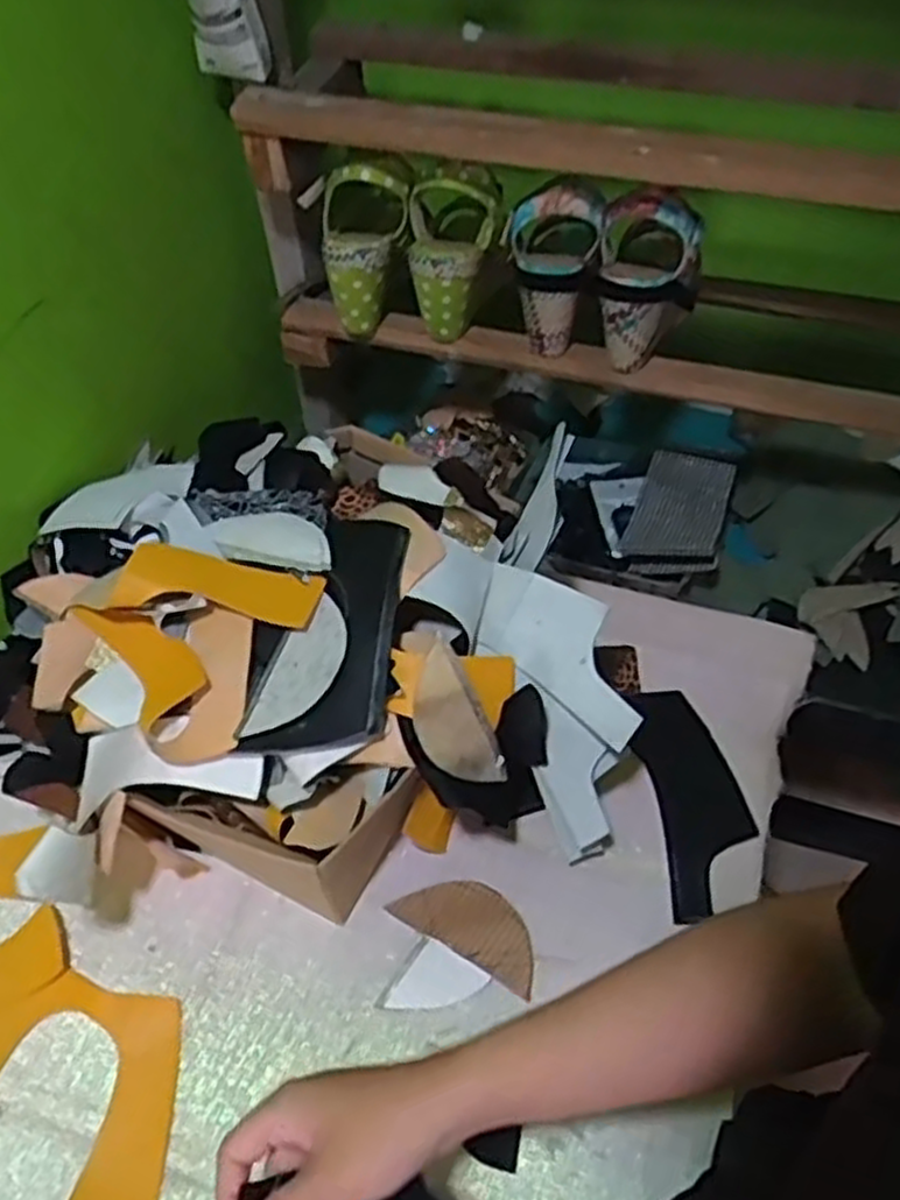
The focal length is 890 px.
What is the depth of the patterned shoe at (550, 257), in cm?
78.1
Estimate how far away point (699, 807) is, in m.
0.65
